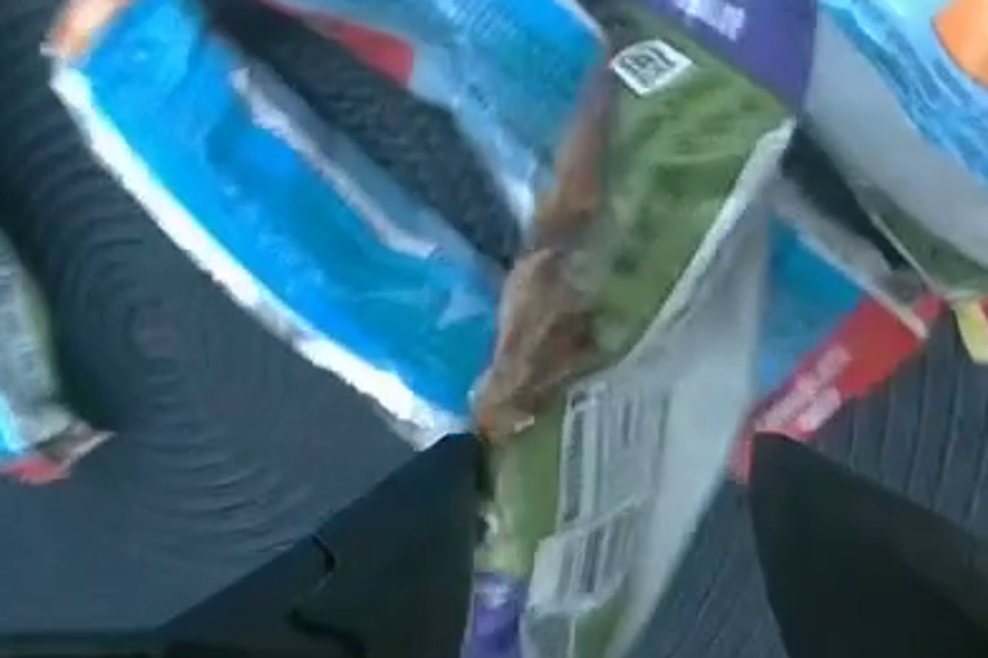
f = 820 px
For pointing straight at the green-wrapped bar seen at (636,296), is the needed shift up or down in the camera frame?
up
